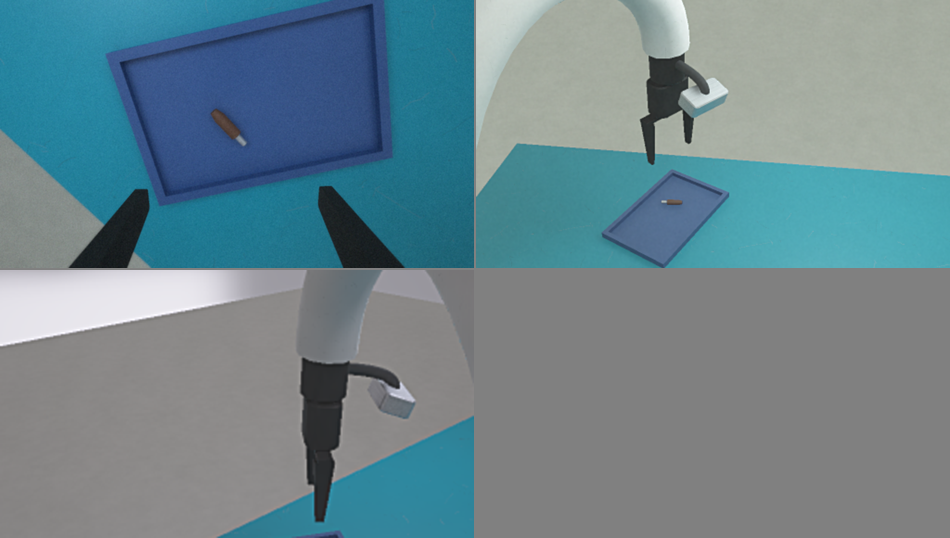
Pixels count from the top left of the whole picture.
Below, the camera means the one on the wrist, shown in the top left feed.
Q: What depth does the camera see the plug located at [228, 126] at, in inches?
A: 10.2 inches
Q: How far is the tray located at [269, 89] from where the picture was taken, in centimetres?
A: 25.9 centimetres
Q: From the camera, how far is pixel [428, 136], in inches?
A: 11.0 inches
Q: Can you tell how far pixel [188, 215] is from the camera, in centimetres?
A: 30.0 centimetres
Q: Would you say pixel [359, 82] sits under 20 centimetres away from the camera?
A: No
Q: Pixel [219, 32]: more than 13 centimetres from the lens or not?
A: Yes
